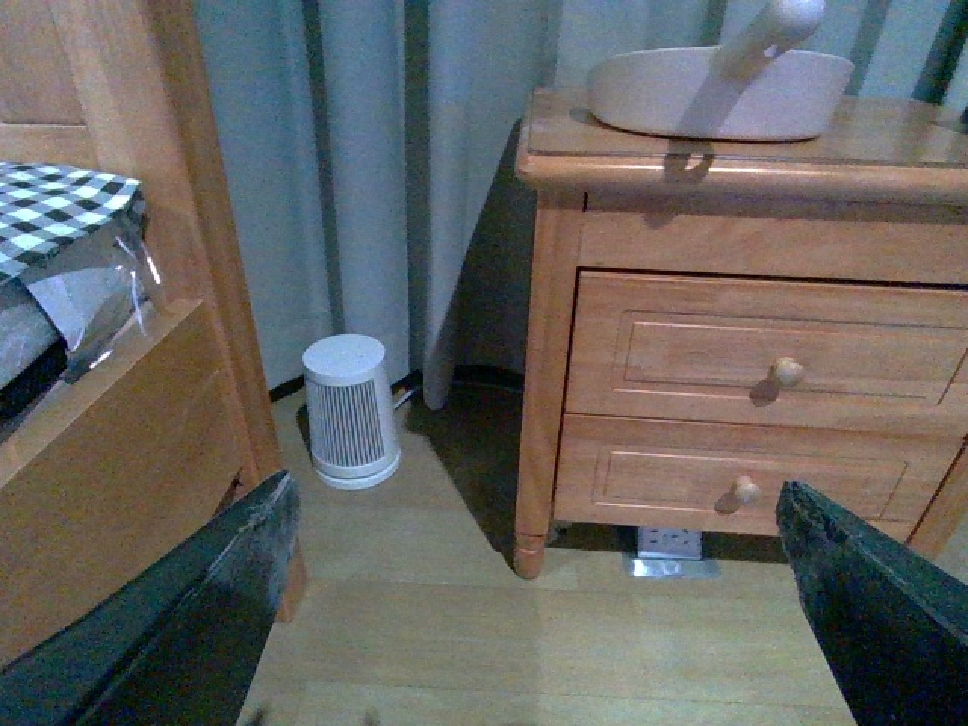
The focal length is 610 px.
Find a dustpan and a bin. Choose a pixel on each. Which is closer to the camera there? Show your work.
Dustpan: pixel (720, 88), depth ≈ 44.2 cm
Bin: pixel (353, 410), depth ≈ 80.5 cm
Depths: 44.2 < 80.5
Closer to the camera: dustpan
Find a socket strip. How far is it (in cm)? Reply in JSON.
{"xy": [669, 548], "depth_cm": 73.6}
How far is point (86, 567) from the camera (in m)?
0.33
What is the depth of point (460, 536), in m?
0.77
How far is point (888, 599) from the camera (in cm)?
7.5
